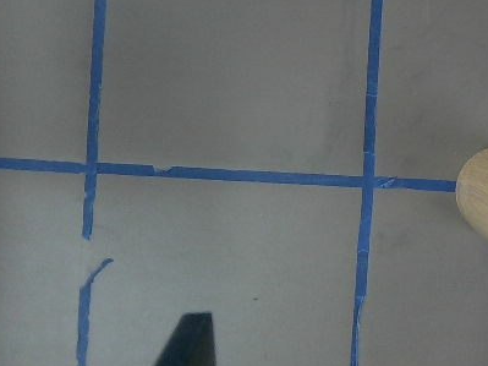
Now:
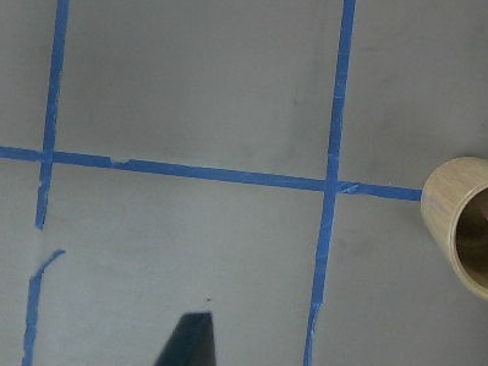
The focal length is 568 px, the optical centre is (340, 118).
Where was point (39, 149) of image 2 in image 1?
[83, 162]
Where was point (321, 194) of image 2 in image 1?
[359, 190]
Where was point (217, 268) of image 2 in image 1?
[261, 268]
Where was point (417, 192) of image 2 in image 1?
[452, 183]
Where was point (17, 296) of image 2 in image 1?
[67, 307]
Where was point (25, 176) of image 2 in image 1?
[70, 189]
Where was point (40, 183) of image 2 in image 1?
[86, 194]
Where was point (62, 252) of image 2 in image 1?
[111, 261]
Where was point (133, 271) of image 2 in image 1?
[180, 275]
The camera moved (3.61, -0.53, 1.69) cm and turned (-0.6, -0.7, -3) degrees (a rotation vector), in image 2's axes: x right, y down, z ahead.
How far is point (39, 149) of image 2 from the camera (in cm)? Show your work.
Same point in image 1: (83, 162)
Lens distortion: small
With the camera's turn undone = (83, 162) rotated by (0.6, 0.7, 3) degrees = (90, 143)
Shift in x = 90 - 39 = 51 px
Pixels from centre = 90 - 340 = -250 px
Depth = (focal length * move right - pixels from centre * move ahead) / shift = (568 * 3.61 - (-250) * 1.69) / 51 = (2050.48 - (-422.5)) / 51 = 2472.98 / 51 = 48.5 cm
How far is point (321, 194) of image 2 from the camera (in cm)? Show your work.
Same point in image 1: (359, 190)
Lens distortion: small
With the camera's turn undone = (359, 190) rotated by (0.6, 0.7, 3) degrees = (362, 185)
Shift in x = 362 - 321 = 41 px
Pixels from centre = 362 - 340 = 22 px
Depth = (focal length * move right - pixels from centre * move ahead) / shift = (568 * 3.61 - 22 * 1.69) / 41 = (2050.48 - 37.18) / 41 = 2013.3 / 41 = 49.1 cm
